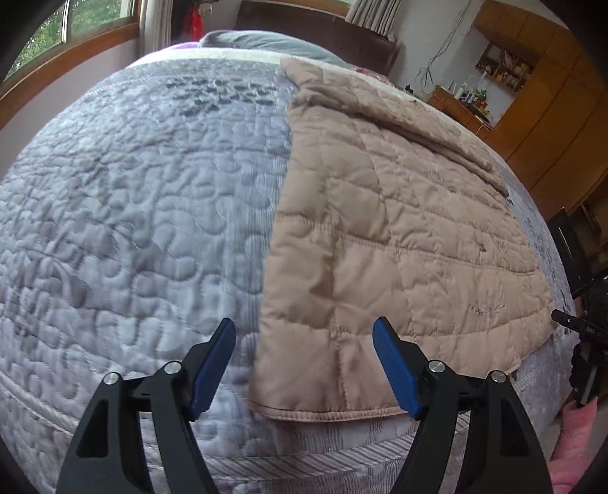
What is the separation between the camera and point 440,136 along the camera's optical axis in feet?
0.98

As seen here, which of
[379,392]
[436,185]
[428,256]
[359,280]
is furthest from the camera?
[436,185]

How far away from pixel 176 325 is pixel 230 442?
0.243 ft

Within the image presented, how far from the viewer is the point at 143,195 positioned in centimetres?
14.7

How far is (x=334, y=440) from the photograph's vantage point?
0.11m

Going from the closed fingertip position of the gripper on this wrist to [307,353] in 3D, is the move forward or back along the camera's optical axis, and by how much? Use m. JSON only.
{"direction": "back", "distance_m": 0.026}

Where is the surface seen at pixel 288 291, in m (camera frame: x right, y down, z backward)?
(-0.007, 0.016, -0.116)

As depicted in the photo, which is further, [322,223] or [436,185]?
[436,185]

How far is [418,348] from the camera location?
83mm

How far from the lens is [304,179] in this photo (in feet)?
0.53

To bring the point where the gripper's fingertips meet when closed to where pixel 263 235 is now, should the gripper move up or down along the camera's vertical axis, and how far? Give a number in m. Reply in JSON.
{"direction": "up", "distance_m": 0.051}

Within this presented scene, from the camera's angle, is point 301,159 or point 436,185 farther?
point 436,185

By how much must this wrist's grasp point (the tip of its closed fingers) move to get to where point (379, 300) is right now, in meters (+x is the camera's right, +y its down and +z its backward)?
(0.048, -0.010, -0.007)

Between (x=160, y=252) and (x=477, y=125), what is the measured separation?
2.68 m

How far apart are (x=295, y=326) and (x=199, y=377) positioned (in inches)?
2.09

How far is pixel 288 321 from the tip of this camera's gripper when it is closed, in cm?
2.4

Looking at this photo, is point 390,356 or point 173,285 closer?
point 390,356

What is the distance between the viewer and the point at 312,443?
10.4 cm

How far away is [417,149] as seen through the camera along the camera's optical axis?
28.0cm

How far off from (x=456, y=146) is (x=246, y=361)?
43.8cm

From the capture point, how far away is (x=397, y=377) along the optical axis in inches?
3.08

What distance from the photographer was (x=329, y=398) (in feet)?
0.32

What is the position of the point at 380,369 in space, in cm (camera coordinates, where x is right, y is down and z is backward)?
(4.4, 6.2, -11.6)

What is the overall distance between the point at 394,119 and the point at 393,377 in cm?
32.5

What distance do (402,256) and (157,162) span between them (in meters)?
0.22

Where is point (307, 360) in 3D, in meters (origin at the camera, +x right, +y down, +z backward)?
(0.002, 0.048, -0.103)

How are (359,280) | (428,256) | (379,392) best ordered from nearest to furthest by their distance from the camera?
(379,392), (359,280), (428,256)
